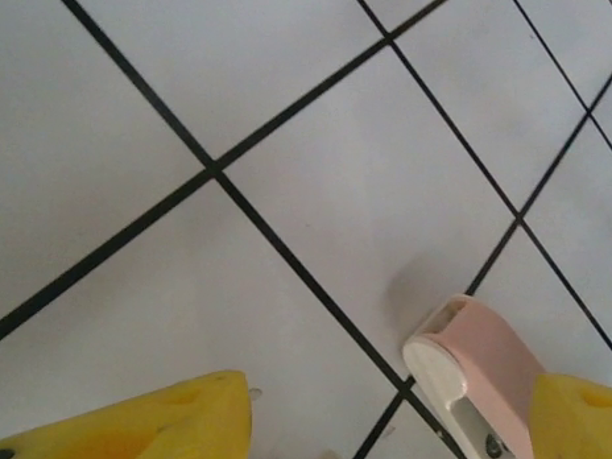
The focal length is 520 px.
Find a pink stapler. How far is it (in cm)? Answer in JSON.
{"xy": [468, 360], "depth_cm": 16.7}
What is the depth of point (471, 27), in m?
0.256
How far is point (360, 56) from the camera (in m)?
0.210
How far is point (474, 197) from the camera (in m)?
0.228
